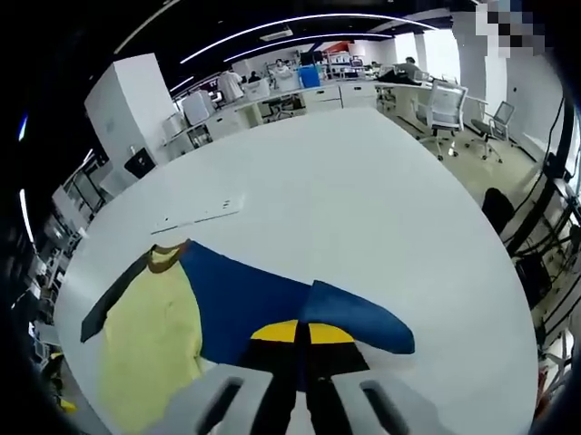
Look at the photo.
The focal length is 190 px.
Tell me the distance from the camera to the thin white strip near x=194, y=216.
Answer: Approx. 390 millimetres.
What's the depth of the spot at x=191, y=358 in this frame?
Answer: Approx. 171 millimetres.
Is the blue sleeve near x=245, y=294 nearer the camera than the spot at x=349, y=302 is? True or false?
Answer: False.
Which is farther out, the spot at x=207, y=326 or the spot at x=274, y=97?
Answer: The spot at x=274, y=97.
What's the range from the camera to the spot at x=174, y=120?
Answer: Approx. 1731 millimetres.
